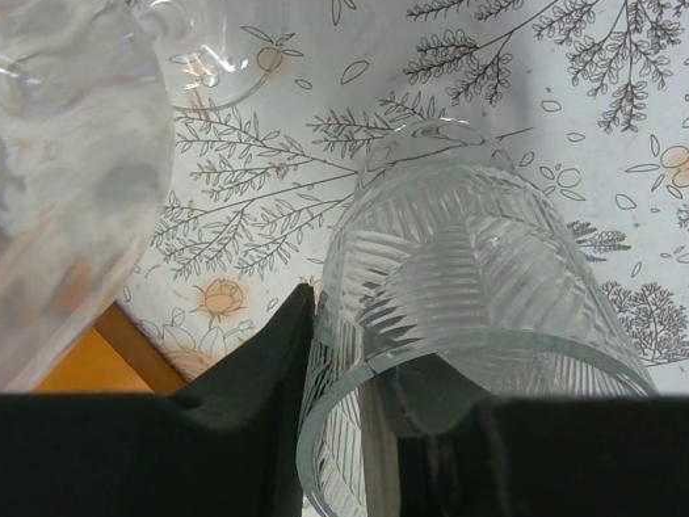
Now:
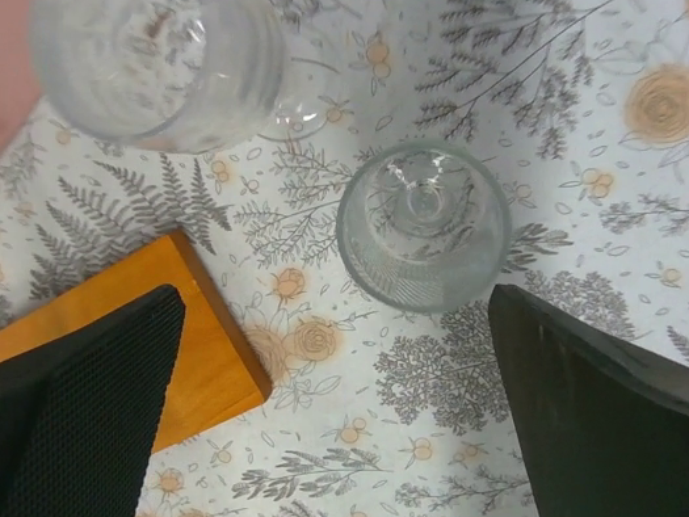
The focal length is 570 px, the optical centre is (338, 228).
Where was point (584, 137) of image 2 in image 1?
[678, 97]
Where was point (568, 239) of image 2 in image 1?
[625, 242]
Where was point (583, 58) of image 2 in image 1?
out of view
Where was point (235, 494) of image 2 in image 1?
hidden
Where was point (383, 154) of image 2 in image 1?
[354, 122]
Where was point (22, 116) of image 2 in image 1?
out of view
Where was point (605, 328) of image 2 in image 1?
[654, 347]
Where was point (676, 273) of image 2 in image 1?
out of view
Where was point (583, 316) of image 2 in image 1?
[627, 334]
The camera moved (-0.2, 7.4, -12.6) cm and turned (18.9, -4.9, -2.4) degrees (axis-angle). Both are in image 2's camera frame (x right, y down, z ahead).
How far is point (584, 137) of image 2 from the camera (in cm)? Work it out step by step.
Same point in image 1: (678, 97)
Lens distortion: small
Without the rotation = (678, 97) rotated by (-18.9, 4.9, 2.4) degrees = (743, 302)
Shift in y = 302 - 137 = 165 px
Pixels from centre = 302 - 228 = 74 px
Depth = (focal length · move down - pixels from centre · move ahead) / shift = (570 · 7.4 - 74 · (-12.6)) / 165 = (4218 - (-932.4)) / 165 = 5150.4 / 165 = 31.2 cm
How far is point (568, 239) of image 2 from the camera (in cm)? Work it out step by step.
Same point in image 1: (625, 242)
Lens distortion: small
Without the rotation = (625, 242) rotated by (-18.9, 4.9, 2.4) degrees = (708, 460)
Shift in y = 460 - 239 = 221 px
Pixels from centre = 460 - 228 = 232 px
Depth = (focal length · move down - pixels from centre · move ahead) / shift = (570 · 7.4 - 232 · (-12.6)) / 221 = (4218 - (-2923.2)) / 221 = 7141.2 / 221 = 32.3 cm
